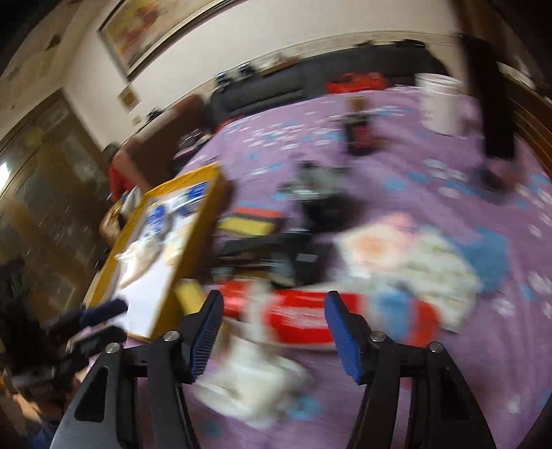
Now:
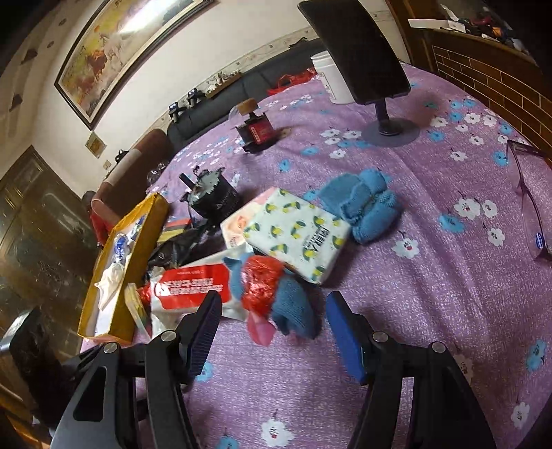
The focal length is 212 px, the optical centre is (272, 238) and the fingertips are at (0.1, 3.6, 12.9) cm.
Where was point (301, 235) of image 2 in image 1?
[452, 284]
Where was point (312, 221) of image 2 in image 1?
[458, 272]
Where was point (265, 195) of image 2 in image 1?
[404, 223]
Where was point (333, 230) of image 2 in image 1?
[472, 284]
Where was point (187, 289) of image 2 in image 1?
[320, 322]
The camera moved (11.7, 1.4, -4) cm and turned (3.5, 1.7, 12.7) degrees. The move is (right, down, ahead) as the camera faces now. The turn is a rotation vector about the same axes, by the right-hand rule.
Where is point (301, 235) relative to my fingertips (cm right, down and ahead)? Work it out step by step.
Match in image 1: (452, 284)
Lens distortion: too large to triangulate
Estimated depth ≈ 15.7 cm
Right of the camera = (x - centre x) · depth / focal length = (301 - 272) · 15.7 / 212 = 2.1 cm
Down from the camera = (y - centre y) · depth / focal length = (235 - 238) · 15.7 / 212 = -0.2 cm
Offset = (right, down, depth) - fingertips = (2.1, -0.2, 15.7) - (0.1, 3.6, 12.9) = (2.0, -3.8, 2.8) cm
Between the fingers? no
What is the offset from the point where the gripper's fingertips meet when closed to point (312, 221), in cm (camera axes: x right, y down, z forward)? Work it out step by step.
Match in image 1: (458, 272)
Lens distortion: too large to triangulate
Estimated depth ≈ 15.9 cm
Right of the camera = (x - centre x) · depth / focal length = (312 - 272) · 15.9 / 212 = 3.0 cm
Down from the camera = (y - centre y) · depth / focal length = (221 - 238) · 15.9 / 212 = -1.3 cm
Offset = (right, down, depth) - fingertips = (3.0, -1.3, 15.9) - (0.1, 3.6, 12.9) = (2.9, -4.9, 3.0) cm
Between the fingers? no
